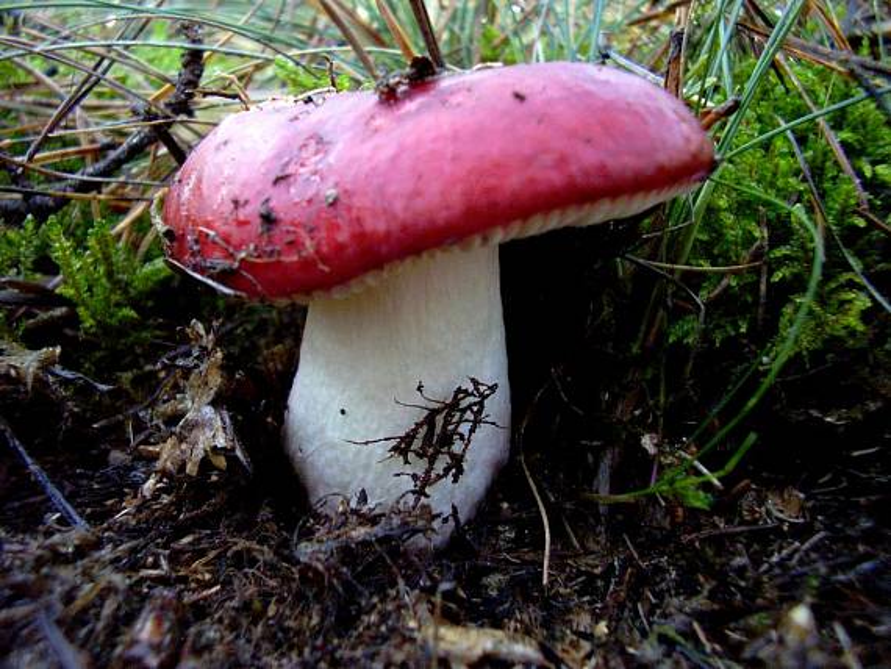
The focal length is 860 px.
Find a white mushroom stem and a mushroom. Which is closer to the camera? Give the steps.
White mushroom stem: pixel (388, 377), depth ≈ 13.8 cm
Mushroom: pixel (418, 246), depth ≈ 10.6 cm
Comparison: 10.6 < 13.8
Answer: mushroom
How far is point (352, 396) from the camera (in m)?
0.140
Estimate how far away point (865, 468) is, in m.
0.139
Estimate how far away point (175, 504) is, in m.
0.139
